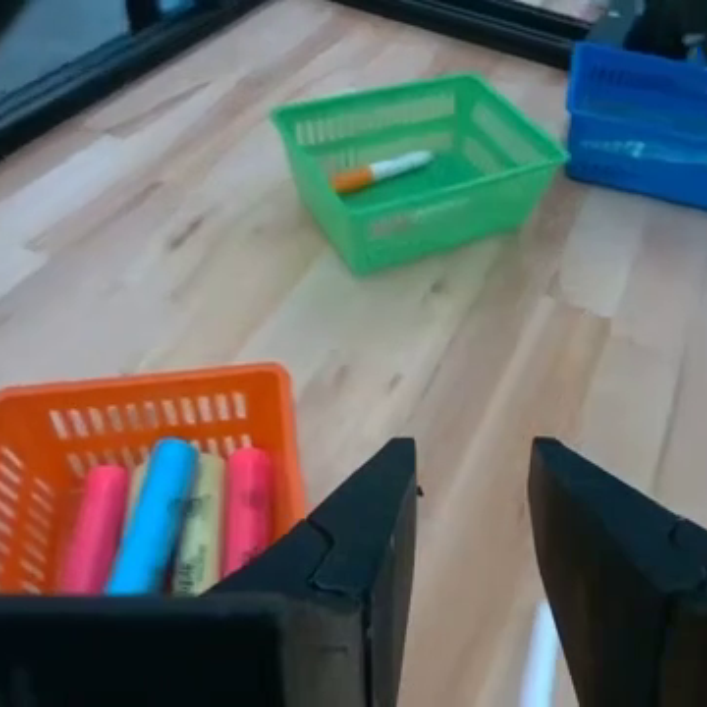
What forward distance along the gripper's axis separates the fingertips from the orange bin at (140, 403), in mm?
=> 135
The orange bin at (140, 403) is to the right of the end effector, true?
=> No.
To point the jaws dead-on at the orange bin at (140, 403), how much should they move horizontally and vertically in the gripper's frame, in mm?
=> left 122, down 47
